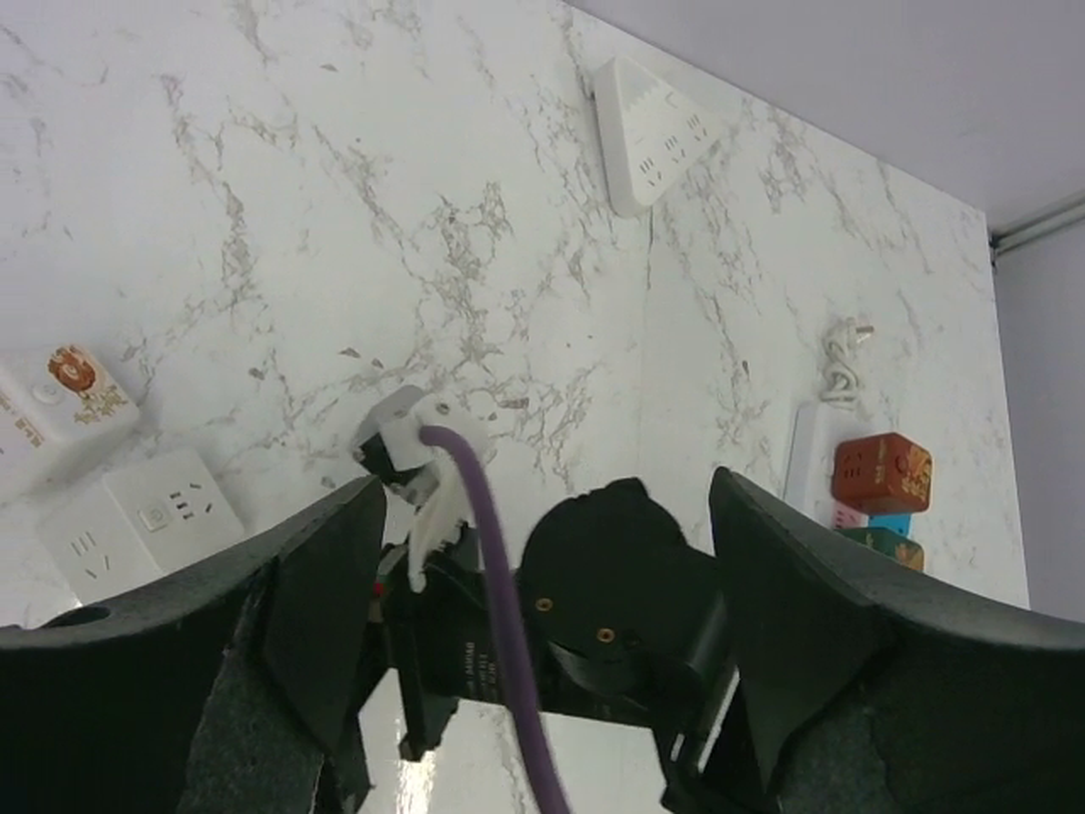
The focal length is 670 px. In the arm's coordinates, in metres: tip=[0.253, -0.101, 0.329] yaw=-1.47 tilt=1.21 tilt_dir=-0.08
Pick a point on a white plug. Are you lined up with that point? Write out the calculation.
White plug: at (156, 516)
Going straight down, the gripper lands at: (399, 545)
Offset right in the image ≈ -0.099 m
Offset up in the image ≈ 0.019 m
Image right, in the arm's axes = (cos(yaw), sin(yaw)) = (cos(-1.47), sin(-1.47)) = (0.101, -0.995)
Image up, in the arm's axes = (-sin(yaw), cos(yaw)) = (0.995, 0.101)
Move = offset right · image right + offset up · image up = -0.099 · (0.101, -0.995) + 0.019 · (0.995, 0.101) = (0.009, 0.100) m
Goal = tip + move = (0.253, -0.101) + (0.009, 0.100) = (0.262, -0.001) m
Distance to move = √(0.009² + 0.100²) = 0.100 m
Lined up (within 0.02 m)? 0.100 ≥ 0.02, so no
